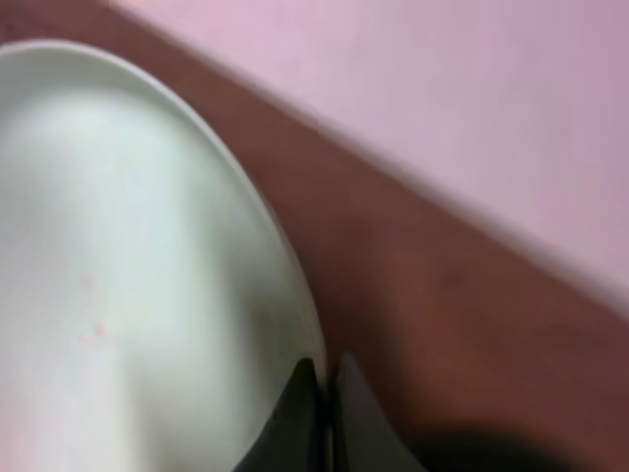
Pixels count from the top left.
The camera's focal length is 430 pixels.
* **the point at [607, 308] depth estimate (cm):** 44.0
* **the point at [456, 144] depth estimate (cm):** 42.2
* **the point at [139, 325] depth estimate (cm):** 12.6
